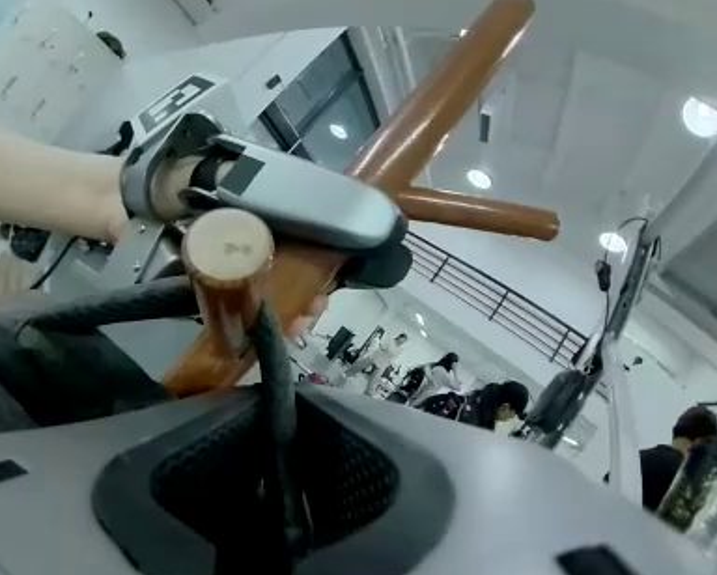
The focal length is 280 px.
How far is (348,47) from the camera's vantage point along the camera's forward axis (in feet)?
11.459

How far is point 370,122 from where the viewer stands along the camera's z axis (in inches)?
192.53

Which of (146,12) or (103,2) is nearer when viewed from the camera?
(103,2)

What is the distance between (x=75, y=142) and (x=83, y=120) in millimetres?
219

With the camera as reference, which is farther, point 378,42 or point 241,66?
point 378,42

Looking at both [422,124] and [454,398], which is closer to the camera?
[422,124]

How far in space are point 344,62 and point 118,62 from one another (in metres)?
3.427

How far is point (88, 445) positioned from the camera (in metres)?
0.047

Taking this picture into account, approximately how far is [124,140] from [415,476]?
295.0 cm

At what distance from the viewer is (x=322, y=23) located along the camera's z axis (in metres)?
1.220

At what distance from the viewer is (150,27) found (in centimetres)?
138.2

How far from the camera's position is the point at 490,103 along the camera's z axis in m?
3.568

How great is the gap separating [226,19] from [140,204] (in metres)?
2.718

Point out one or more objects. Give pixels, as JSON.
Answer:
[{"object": "round-ended peg", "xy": [224, 254]}]

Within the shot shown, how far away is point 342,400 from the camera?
0.102m

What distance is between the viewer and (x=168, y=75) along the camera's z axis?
5.878 feet

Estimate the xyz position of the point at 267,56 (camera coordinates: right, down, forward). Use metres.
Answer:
(-0.898, -2.604, 2.424)

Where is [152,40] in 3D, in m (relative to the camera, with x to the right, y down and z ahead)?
(-1.738, -2.214, 1.470)
